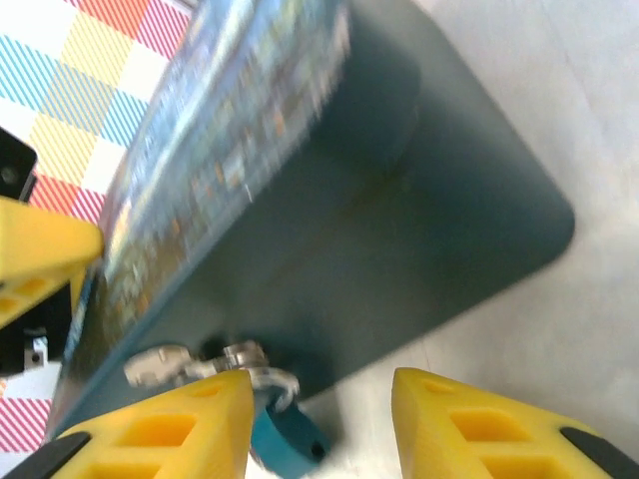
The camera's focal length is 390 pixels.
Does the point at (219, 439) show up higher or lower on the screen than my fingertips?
Lower.
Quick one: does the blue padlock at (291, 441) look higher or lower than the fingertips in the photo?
Lower.
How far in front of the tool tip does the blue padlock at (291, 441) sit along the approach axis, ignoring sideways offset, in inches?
0.4 in.
